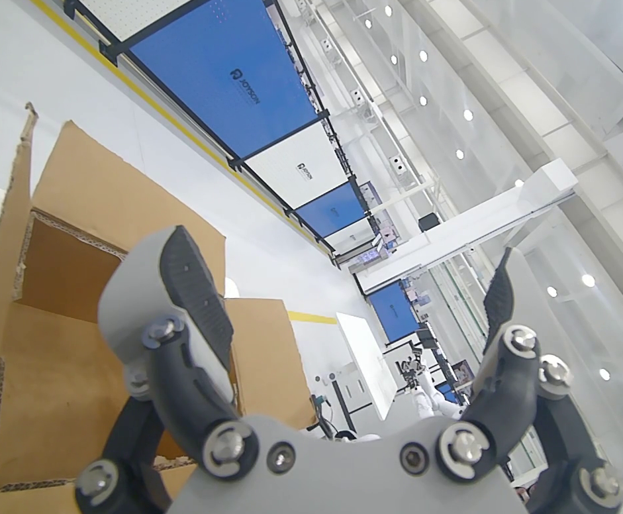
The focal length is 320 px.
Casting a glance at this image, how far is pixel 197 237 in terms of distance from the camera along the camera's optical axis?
21.11 inches

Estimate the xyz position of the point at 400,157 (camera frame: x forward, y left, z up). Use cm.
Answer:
(748.0, -219.8, 245.9)

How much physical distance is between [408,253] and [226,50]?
519.7 cm

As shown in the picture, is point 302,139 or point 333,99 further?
point 333,99

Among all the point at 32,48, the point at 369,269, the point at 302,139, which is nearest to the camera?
the point at 32,48

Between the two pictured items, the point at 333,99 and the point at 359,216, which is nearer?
the point at 359,216

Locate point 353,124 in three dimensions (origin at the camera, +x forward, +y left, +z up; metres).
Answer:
(7.462, -1.011, 3.231)

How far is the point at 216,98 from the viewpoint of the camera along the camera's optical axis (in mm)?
2620

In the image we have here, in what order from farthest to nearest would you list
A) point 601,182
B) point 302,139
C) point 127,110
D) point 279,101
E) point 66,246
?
1. point 601,182
2. point 302,139
3. point 279,101
4. point 127,110
5. point 66,246

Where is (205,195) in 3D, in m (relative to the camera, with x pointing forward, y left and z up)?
(2.507, 0.817, 0.482)

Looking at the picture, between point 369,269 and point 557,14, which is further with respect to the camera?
point 369,269

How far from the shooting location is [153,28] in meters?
2.005

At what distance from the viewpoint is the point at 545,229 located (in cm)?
578.4

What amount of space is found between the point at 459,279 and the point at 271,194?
5423 millimetres

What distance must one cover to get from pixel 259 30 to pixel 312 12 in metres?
6.937

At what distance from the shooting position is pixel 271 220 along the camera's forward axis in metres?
3.766

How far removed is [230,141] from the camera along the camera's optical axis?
3.081 meters

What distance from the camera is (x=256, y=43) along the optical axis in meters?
2.297

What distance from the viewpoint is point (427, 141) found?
7484mm

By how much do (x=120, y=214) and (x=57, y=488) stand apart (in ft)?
0.915

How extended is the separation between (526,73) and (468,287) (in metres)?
4.685

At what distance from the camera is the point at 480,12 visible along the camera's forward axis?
514.9cm

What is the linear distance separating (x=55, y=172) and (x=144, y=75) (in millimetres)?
2474
